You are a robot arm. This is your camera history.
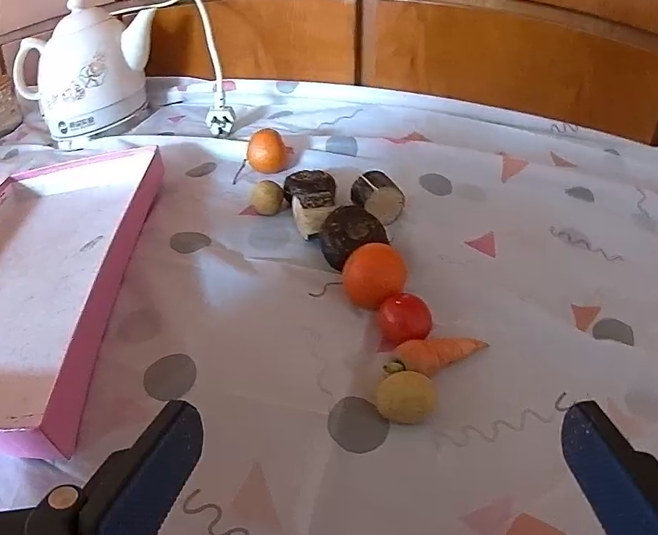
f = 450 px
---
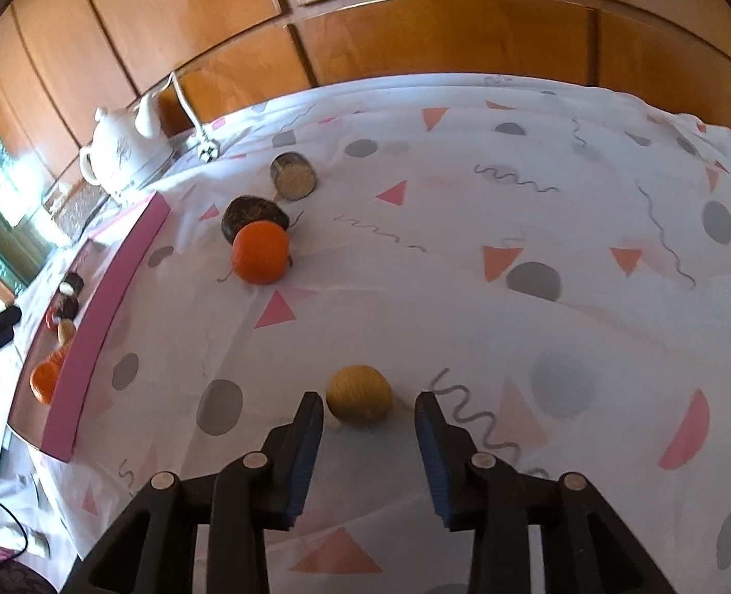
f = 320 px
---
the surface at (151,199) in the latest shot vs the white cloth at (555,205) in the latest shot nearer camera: The white cloth at (555,205) in the latest shot
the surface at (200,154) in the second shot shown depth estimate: 37.5 centimeters
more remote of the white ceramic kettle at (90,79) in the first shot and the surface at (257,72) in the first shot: The surface at (257,72) in the first shot
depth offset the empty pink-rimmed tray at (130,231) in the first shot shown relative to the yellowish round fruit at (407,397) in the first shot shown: 10.1 centimeters
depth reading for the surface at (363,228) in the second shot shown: 20.5 centimeters
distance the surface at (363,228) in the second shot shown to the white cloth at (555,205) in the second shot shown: 13.2 centimeters
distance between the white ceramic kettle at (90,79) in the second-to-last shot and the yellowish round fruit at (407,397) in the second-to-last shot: 50.4 centimeters
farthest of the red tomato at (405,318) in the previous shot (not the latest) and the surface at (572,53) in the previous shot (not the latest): The surface at (572,53) in the previous shot (not the latest)
